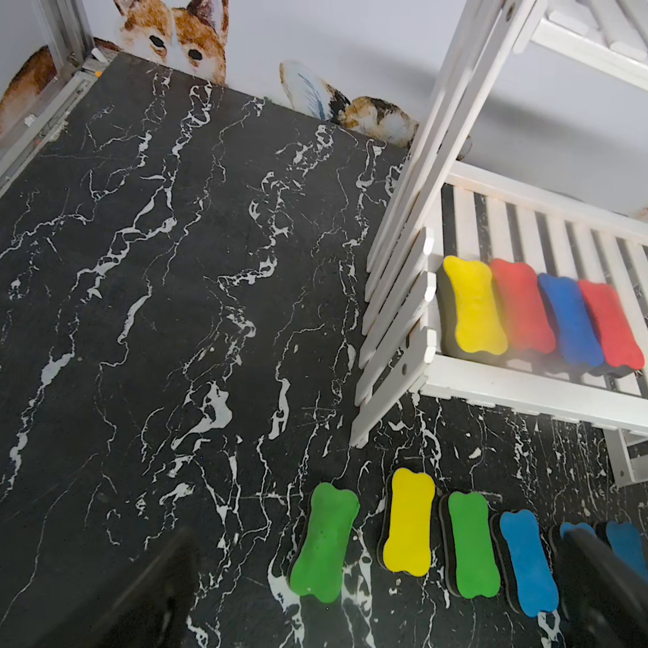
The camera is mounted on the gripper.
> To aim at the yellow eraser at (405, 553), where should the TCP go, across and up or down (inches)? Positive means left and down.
(-0.8, +7.5)
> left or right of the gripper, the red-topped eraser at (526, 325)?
right
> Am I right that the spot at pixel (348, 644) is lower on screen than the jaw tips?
Yes
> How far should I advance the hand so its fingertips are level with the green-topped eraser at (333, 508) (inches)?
5.6
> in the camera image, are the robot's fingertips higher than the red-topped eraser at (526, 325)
No
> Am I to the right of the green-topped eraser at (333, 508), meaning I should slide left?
Yes
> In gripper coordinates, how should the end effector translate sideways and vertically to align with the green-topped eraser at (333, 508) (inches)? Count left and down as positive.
(+1.4, +6.2)
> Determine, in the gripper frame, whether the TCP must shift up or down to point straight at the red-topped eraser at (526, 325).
down
